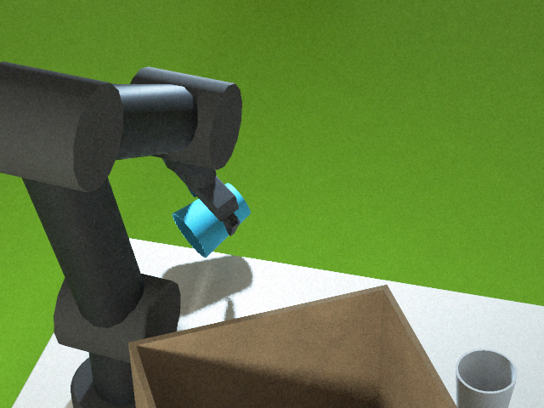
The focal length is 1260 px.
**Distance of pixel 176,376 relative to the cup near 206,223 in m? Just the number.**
0.36

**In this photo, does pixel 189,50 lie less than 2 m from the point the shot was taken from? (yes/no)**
No

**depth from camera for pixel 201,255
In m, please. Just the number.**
1.77

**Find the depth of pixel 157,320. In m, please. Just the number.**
1.47

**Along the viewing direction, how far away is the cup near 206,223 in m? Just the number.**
1.73

